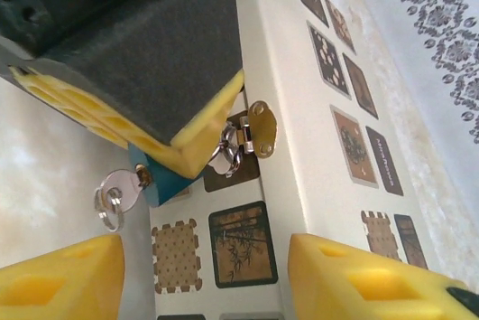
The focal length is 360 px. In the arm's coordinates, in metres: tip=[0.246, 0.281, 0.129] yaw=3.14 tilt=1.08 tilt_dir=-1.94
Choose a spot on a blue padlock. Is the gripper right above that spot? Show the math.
Blue padlock: pixel (167, 183)
Going straight down, the gripper lands at: (75, 285)
Gap right in the image ≈ -0.002 m
Gap up in the image ≈ 0.025 m
Image right, in the arm's axes = (cos(yaw), sin(yaw)) = (cos(3.14), sin(3.14)) = (-1.000, 0.002)
Image up, in the arm's axes = (-sin(yaw), cos(yaw)) = (-0.002, -1.000)
Move = gap right · image right + gap up · image up = -0.002 · (-1.000, 0.002) + 0.025 · (-0.002, -1.000) = (0.002, -0.025) m
Target = tip + move = (0.246, 0.281) + (0.002, -0.025) = (0.248, 0.256) m
Length of the move = √(0.002² + (-0.025)²) = 0.025 m
Lined up (within 0.02 m)? 0.025 ≥ 0.02, so no
